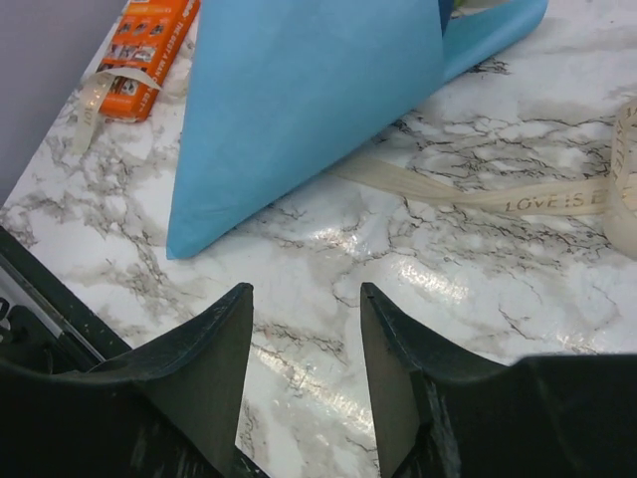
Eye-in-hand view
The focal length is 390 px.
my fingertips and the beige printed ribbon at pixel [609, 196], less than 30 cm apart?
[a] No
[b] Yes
b

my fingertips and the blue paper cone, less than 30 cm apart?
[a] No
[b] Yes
b

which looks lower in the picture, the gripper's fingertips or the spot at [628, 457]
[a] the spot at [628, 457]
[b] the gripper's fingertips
a

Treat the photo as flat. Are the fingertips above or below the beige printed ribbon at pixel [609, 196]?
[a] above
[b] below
b

